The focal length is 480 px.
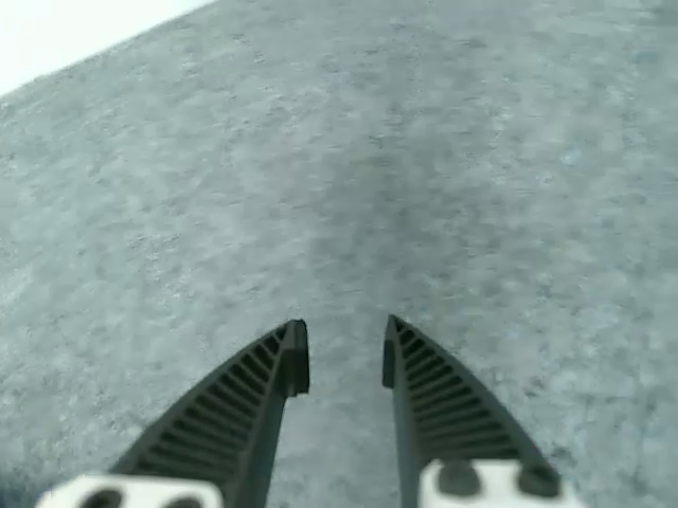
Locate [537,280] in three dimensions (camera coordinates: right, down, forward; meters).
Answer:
(0.101, 0.013, 0.242)

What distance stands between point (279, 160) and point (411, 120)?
0.077m

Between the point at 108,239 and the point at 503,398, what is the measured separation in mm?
221

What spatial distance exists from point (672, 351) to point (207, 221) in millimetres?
243

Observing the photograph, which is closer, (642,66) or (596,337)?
(596,337)

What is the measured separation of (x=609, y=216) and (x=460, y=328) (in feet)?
0.320

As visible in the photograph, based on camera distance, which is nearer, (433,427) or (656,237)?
(433,427)

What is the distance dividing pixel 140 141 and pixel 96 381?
0.133 metres

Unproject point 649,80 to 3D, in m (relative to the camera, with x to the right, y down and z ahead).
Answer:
(0.172, -0.096, 0.262)

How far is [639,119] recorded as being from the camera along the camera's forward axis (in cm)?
25.8

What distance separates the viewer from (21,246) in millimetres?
263

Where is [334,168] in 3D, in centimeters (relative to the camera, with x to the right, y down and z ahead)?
(-0.1, -4.8, 26.2)

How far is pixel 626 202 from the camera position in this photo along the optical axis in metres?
0.249

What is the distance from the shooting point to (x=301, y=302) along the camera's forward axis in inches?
9.73

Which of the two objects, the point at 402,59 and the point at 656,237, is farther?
the point at 402,59

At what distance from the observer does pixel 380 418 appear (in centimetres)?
23.3

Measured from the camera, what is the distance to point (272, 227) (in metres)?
0.257

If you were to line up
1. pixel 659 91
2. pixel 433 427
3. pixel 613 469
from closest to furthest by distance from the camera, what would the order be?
1. pixel 433 427
2. pixel 613 469
3. pixel 659 91

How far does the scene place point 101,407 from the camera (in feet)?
0.793

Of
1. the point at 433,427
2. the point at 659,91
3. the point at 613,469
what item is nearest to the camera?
the point at 433,427

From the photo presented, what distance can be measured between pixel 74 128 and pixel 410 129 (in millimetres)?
192

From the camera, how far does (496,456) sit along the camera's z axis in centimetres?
8.1

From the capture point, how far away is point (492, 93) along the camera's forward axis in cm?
26.6
